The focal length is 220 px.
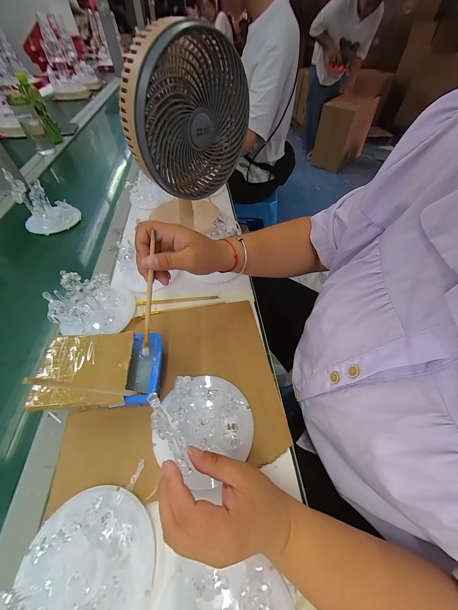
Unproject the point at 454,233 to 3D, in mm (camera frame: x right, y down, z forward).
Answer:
(182, -58, 178)

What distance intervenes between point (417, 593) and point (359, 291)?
0.857 feet

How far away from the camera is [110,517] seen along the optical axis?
0.782 ft

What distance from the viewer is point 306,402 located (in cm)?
30.5

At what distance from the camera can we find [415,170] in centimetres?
21.8

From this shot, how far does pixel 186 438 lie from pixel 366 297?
26.6 centimetres

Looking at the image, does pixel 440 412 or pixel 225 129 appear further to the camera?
pixel 225 129

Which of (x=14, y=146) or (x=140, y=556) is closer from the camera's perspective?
(x=140, y=556)

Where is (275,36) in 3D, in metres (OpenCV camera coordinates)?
(0.129, -0.742, 0.610)

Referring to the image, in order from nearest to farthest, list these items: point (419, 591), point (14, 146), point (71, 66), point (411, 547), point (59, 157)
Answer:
point (419, 591) → point (411, 547) → point (59, 157) → point (14, 146) → point (71, 66)

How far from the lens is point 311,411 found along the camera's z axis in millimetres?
295

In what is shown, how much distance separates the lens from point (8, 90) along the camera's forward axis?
41.07 inches

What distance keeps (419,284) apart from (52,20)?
9.180 feet

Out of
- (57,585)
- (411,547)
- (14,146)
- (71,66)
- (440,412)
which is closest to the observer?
(440,412)

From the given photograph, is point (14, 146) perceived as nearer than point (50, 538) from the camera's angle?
No

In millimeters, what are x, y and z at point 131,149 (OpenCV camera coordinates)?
(-157, -251, 356)

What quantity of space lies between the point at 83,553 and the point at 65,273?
0.307 m

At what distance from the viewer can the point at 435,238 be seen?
0.617 ft

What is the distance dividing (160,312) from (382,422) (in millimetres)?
355

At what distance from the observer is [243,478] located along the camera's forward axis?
207 millimetres

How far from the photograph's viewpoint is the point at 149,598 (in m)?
0.212

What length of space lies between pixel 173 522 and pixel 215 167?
0.517 m

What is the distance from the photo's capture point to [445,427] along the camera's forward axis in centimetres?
15.7
